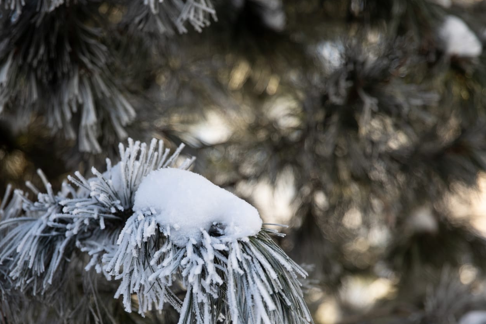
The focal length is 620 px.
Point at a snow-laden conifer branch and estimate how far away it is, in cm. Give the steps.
Location: (168, 252)
Edges: (25, 200), (311, 319)
Size in pixels = √((311 - 25)² + (319 - 200)²) = 310 px
Real size ≈ 17.9 cm
Depth = focal length × real size / size in pixels = 620 × 17.9 / 310 = 35.8 cm
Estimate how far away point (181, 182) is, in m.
0.365
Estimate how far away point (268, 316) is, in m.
0.339
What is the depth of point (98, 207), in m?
0.383
